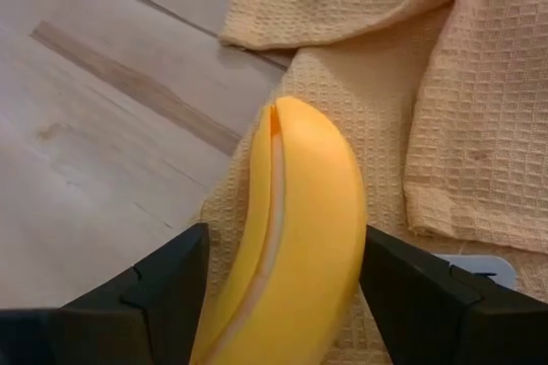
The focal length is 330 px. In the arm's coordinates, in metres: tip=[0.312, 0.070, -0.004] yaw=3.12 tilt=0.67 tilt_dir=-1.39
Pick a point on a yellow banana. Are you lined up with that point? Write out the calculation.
Yellow banana: at (289, 233)
Where the gripper would land, going straight down: (289, 239)
Error right in the picture ~ 0.001 m
Error up in the picture ~ -0.001 m
Picture right, in the arm's axes = (cos(yaw), sin(yaw)) = (cos(3.12), sin(3.12)) = (-1.000, 0.022)
Picture up, in the arm's axes = (-sin(yaw), cos(yaw)) = (-0.022, -1.000)
Move = error right * picture right + error up * picture up = 0.001 * (-1.000, 0.022) + (-0.001) * (-0.022, -1.000) = (-0.001, 0.001) m
Target = tip + move = (0.312, 0.070) + (-0.001, 0.001) = (0.311, 0.071) m
Distance to move = sqrt((-0.001)**2 + 0.001**2) = 0.001 m
Lined up (within 0.02 m)? 0.001 < 0.02, so yes
